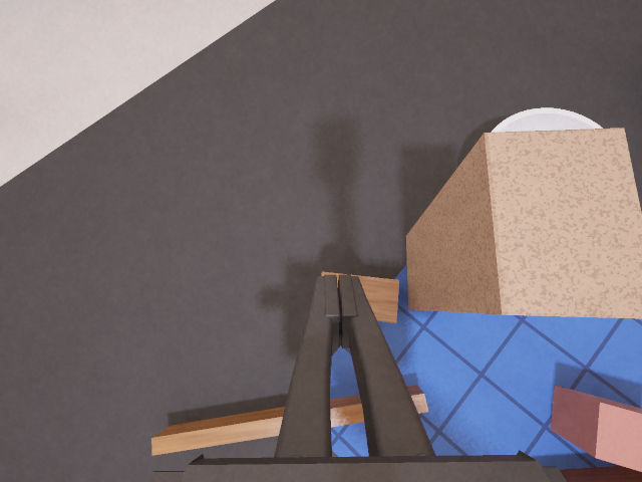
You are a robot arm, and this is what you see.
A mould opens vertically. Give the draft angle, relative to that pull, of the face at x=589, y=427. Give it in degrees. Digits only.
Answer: 0
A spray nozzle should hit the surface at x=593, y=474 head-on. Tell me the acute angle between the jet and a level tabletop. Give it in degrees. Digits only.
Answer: 0
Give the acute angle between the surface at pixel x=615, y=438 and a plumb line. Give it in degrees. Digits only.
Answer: 90
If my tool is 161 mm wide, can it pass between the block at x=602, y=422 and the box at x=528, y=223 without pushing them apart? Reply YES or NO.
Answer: NO
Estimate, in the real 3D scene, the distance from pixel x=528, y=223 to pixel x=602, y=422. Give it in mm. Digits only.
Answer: 169
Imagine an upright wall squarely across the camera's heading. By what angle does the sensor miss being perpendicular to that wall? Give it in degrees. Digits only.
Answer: 14
